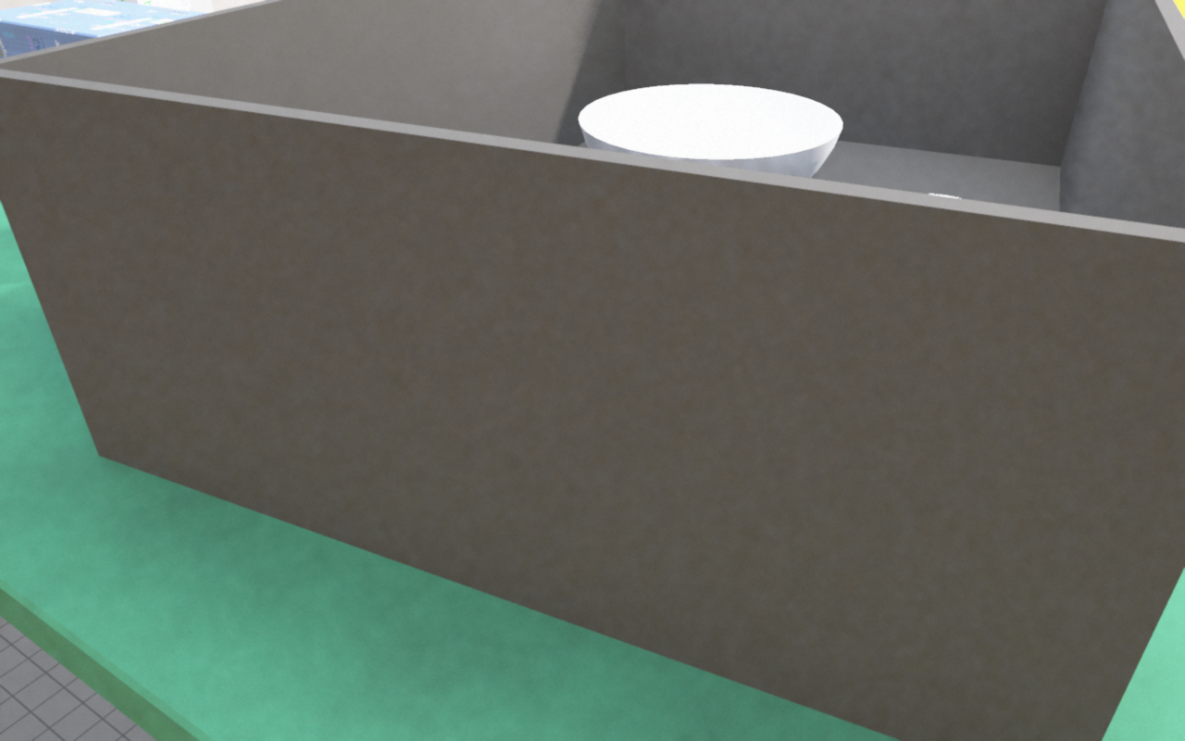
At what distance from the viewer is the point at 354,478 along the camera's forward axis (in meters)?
0.322

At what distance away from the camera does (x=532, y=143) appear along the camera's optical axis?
8.98 inches

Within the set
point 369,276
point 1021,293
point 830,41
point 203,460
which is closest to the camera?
point 1021,293

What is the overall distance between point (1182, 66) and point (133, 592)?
420mm

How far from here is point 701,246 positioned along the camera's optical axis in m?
0.215

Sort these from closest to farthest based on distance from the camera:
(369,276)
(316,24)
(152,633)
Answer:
(369,276) → (152,633) → (316,24)

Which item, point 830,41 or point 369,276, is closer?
point 369,276

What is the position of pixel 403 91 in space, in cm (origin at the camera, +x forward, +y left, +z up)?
(52.7, 11.5, 16.9)

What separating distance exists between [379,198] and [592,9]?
21.61 inches

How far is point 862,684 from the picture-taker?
0.867ft

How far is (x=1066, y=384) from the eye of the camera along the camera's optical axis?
194 mm

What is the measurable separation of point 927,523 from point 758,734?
0.093 meters

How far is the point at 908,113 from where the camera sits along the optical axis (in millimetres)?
737

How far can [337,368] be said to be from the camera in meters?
0.296

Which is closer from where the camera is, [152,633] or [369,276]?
[369,276]

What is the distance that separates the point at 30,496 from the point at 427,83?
1.058ft

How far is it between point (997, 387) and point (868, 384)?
0.094 ft

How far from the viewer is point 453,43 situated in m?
0.564

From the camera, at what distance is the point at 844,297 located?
20.6 cm

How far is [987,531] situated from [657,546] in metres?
0.096

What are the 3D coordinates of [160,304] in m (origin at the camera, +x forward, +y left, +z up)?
(0.321, 0.159, 0.024)

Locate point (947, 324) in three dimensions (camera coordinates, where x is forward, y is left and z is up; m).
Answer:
(0.198, -0.081, 0.010)

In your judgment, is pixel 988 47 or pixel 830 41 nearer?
pixel 988 47
